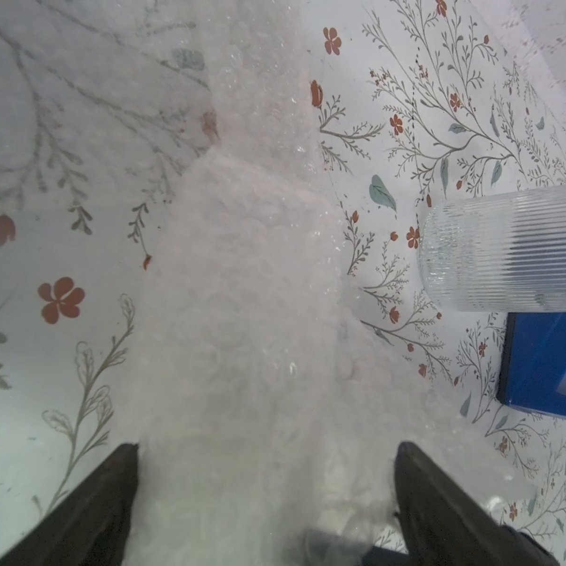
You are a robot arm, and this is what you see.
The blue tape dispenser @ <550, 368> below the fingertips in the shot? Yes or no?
No.

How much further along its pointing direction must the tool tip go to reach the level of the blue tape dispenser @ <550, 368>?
The blue tape dispenser @ <550, 368> is 0.165 metres ahead.

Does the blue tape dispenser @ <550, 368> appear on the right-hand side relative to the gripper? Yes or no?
Yes.

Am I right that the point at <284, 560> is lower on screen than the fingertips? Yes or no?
Yes.

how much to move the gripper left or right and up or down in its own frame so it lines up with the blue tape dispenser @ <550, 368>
The sideways and vertical offset from the gripper's axis to the blue tape dispenser @ <550, 368> is 0.254 metres right and 0.113 metres down.

